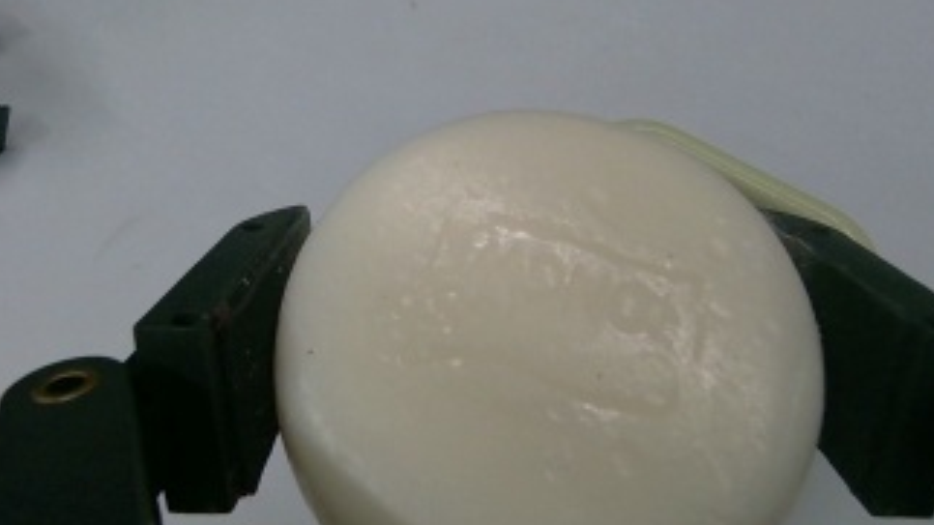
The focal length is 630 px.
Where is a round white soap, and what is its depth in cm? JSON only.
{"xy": [549, 352], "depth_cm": 6.7}
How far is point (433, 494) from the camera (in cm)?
6.2
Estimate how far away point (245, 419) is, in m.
0.072
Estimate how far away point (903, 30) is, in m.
0.236
